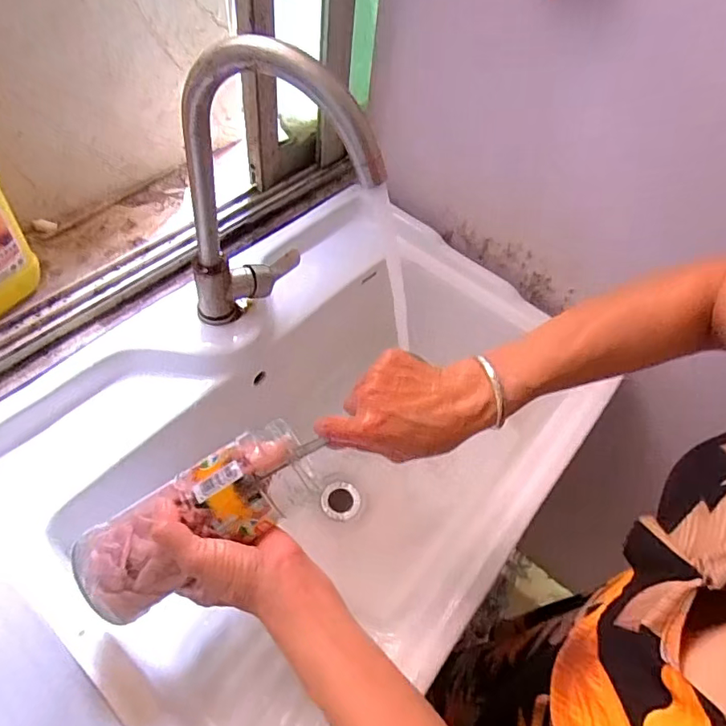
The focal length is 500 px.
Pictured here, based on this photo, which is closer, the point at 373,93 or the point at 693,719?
the point at 693,719

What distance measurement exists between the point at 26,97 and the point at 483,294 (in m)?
0.652

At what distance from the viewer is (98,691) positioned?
39.8 centimetres

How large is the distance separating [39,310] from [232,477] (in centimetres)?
38.6

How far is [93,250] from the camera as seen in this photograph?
0.693m

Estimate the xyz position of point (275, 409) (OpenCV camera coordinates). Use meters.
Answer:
(-0.159, 0.084, 0.911)

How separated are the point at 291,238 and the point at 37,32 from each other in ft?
1.229

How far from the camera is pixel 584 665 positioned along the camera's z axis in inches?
9.54

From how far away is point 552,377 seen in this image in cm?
35.9

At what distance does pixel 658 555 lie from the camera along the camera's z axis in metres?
0.254

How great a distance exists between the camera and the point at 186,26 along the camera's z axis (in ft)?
2.326

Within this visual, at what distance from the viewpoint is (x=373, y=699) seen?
0.310 metres

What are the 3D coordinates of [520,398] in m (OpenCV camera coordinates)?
(0.113, 0.025, 0.358)

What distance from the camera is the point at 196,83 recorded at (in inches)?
15.42

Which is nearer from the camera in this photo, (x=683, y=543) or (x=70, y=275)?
(x=683, y=543)

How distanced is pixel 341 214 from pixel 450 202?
165mm

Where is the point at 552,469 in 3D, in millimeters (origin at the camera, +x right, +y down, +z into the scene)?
(213, 120, 564)

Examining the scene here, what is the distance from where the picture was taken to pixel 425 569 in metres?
0.711

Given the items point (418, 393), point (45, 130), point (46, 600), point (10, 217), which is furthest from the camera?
point (45, 130)

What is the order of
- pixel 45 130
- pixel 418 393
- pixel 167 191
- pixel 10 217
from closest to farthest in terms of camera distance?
pixel 418 393 < pixel 10 217 < pixel 45 130 < pixel 167 191

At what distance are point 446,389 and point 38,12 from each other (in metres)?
0.641

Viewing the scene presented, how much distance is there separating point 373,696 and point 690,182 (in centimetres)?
61.5

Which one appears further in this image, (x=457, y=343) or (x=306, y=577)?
(x=457, y=343)
